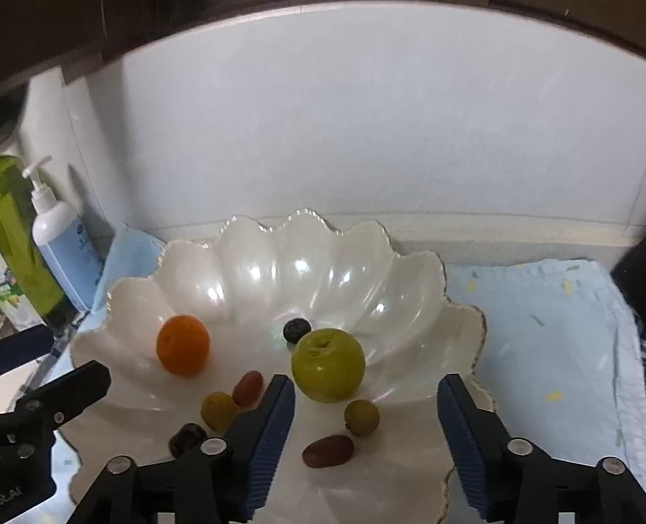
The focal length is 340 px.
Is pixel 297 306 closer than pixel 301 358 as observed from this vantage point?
No

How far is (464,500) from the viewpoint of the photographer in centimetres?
15.1

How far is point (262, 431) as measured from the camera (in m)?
0.08

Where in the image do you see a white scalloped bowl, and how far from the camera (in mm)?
[274,253], 297 mm

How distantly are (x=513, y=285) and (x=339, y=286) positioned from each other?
16.0 cm

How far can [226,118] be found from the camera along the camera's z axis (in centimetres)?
26.0

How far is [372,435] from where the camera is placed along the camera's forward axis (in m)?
0.19

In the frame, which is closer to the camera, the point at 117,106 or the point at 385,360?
the point at 385,360

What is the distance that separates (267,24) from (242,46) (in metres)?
0.03

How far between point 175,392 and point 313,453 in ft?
0.41

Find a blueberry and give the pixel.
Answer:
(297, 330)

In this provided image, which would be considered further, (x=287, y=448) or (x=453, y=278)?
(x=453, y=278)

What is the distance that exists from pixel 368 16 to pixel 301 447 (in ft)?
0.99

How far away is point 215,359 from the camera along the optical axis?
256 millimetres

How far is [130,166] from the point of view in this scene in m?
0.29

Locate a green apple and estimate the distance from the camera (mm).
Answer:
(327, 365), 196 mm

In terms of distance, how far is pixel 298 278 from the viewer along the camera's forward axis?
0.951 feet

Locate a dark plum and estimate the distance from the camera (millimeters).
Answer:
[187, 438], 182 millimeters

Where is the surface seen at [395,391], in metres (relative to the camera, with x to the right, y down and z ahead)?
(0.046, 0.083, 0.204)

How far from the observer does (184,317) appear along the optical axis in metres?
0.25

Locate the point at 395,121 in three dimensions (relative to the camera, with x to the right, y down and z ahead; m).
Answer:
(0.055, -0.113, 0.250)
